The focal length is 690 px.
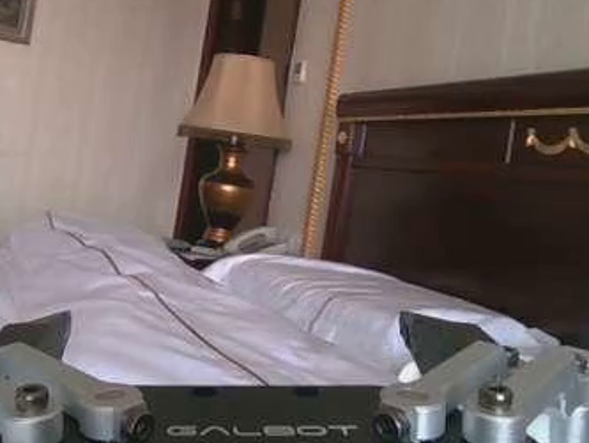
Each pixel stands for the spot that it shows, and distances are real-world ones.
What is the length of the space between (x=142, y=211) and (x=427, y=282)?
2229 millimetres

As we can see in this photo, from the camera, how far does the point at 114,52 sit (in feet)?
11.540

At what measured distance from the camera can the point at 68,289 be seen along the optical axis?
90.1 cm

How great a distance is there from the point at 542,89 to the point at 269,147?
1.381 m

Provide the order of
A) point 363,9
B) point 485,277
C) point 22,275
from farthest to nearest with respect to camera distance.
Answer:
point 363,9
point 485,277
point 22,275

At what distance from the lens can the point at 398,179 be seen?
75.73 inches

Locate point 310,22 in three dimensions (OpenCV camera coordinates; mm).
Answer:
(59, -748, 2585)

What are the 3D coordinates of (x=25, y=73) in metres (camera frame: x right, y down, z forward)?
(-1.358, -0.746, 3.332)

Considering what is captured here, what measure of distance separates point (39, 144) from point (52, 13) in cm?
67.6

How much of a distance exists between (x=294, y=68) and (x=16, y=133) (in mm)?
1569

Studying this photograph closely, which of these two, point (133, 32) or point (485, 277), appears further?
point (133, 32)

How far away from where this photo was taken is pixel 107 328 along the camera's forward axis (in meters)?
0.716

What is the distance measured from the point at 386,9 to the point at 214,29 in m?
1.668

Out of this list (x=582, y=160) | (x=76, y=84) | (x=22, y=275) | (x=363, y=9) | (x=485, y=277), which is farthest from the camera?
(x=76, y=84)

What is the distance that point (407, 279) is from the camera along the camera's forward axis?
1.849 metres

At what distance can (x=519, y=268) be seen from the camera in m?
1.520

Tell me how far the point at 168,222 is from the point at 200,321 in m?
3.042

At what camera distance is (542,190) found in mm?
1481

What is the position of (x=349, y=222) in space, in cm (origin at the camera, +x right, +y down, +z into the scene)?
(16.0, 0.0, 213.0)

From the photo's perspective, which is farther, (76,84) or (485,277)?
(76,84)

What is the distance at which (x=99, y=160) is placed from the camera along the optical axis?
355.1 centimetres

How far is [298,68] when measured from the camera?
2628 millimetres
